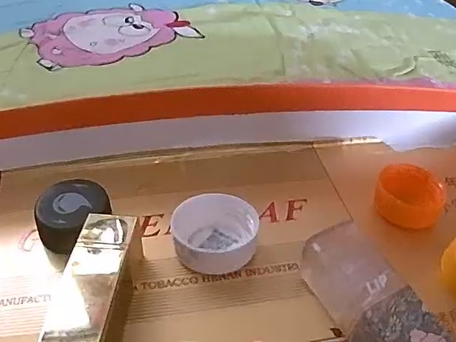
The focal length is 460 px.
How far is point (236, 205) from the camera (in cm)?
16.4
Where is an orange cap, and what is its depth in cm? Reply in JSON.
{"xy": [408, 195], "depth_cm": 18.4}
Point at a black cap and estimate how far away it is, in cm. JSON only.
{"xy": [73, 212], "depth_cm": 15.3}
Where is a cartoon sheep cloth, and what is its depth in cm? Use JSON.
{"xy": [117, 39], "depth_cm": 27.9}
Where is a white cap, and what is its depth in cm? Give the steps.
Location: (214, 233)
Endpoints: (170, 234), (258, 234)
Span in the image = 258 − 170 = 88 px
Real span ≈ 3.0 cm
Depth = focal length × real span / span in the image = 460 × 3.0 / 88 = 15.7 cm
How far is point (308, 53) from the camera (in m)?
0.286
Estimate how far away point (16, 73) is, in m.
0.245
